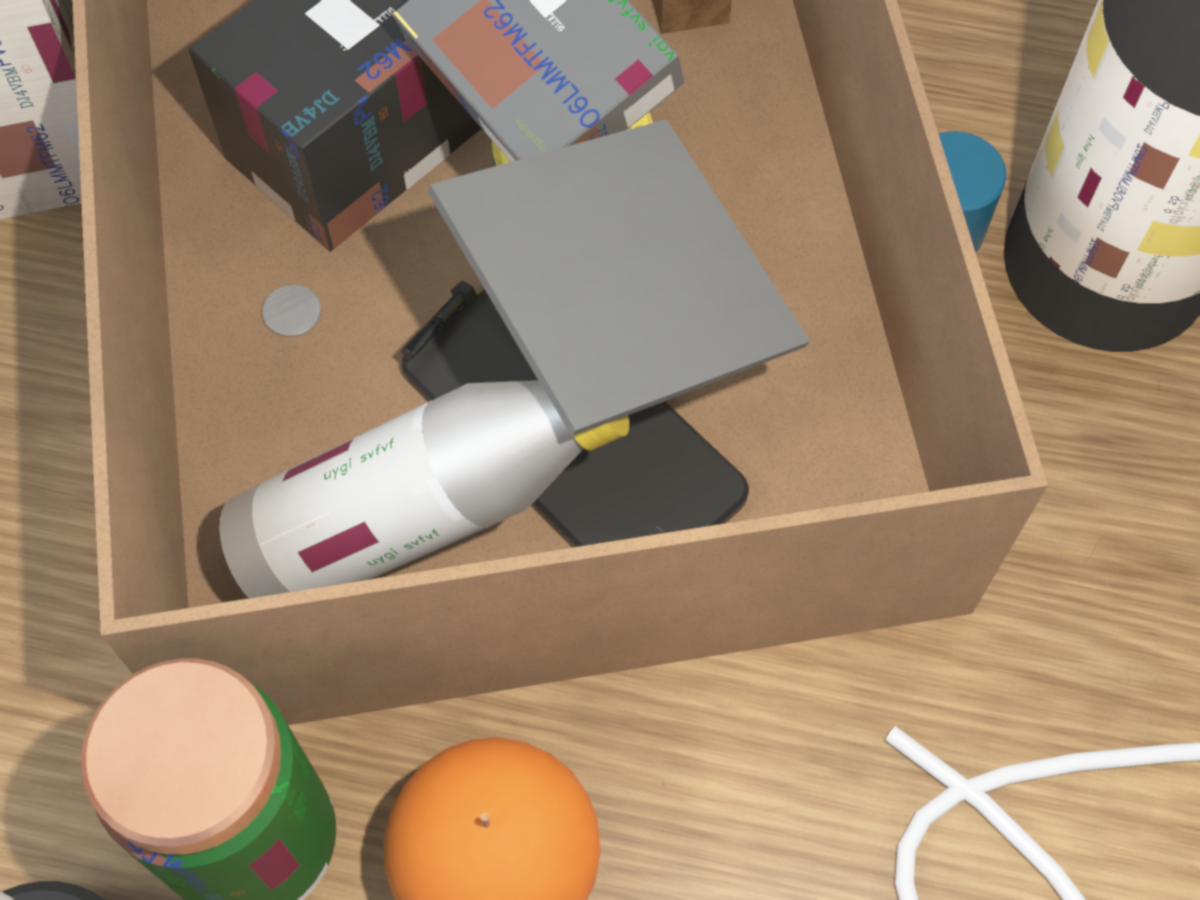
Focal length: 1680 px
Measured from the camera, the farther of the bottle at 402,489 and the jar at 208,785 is the bottle.
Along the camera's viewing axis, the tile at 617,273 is 59 cm out.
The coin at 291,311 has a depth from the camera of 69 cm.
